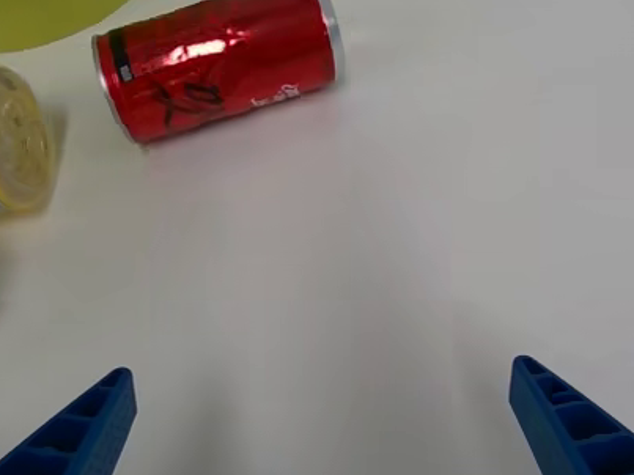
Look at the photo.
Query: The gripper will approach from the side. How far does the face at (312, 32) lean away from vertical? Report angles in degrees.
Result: 32 deg
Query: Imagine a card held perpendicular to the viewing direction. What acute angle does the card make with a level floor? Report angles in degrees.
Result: 32 deg
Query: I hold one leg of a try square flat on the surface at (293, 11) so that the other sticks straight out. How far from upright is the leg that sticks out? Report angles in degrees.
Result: 26 deg
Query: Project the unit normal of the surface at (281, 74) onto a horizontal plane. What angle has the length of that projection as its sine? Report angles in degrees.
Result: 84 deg
